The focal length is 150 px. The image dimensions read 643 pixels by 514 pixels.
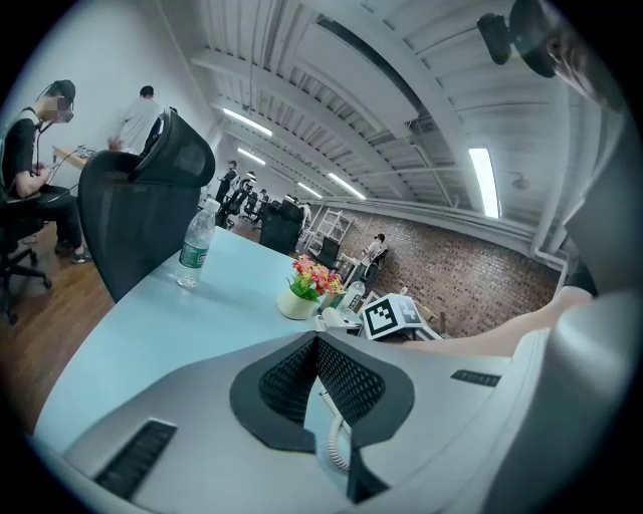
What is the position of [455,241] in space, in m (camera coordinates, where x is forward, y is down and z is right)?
(2.332, -0.296, 2.575)

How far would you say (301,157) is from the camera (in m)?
4.18

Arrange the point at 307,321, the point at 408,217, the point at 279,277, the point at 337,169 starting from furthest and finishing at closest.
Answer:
the point at 337,169 → the point at 408,217 → the point at 279,277 → the point at 307,321

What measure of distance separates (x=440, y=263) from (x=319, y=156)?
3.83 m

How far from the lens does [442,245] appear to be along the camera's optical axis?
253.5 centimetres

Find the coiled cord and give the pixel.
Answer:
[334, 443]

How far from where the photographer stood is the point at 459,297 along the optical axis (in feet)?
6.58

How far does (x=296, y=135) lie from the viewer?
10.460 ft

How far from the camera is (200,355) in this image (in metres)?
0.20

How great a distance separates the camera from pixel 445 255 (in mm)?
2430

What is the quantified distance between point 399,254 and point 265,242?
3.01 meters

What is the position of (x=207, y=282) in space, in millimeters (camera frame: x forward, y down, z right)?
(377, 75, -329)

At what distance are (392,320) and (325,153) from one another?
4375 mm

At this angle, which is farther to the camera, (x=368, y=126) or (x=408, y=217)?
(x=408, y=217)

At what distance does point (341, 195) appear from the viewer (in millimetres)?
5311

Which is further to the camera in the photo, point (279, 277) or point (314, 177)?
point (314, 177)

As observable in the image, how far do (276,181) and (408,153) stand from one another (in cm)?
409.4

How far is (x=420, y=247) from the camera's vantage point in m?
2.92
